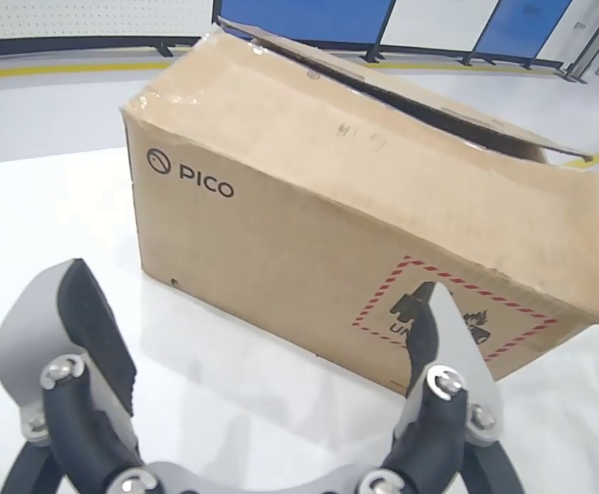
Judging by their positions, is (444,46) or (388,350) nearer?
(388,350)

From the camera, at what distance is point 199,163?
207 mm

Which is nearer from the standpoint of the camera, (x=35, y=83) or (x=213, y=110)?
(x=213, y=110)

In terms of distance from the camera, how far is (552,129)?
10.248 feet

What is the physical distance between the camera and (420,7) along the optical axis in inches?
114.15

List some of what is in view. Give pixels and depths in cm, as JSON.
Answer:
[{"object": "box", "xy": [350, 199], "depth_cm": 20.2}]

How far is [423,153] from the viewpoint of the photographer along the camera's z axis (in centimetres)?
24.4

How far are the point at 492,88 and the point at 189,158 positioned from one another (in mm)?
4050

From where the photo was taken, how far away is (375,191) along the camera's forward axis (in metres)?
0.211

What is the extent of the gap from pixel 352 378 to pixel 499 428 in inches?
9.23

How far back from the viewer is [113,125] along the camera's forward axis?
1516 millimetres

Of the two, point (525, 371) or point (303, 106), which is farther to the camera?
point (525, 371)

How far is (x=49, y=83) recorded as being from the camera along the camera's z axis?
5.224 feet

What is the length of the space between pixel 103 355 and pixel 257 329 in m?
0.229

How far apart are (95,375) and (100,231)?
31.3 cm

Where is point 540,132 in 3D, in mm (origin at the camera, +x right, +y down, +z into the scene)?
(1963, -935, 2975)

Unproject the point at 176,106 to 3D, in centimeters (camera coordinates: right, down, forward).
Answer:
(-7.8, -9.0, 21.3)

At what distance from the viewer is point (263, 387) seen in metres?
0.276
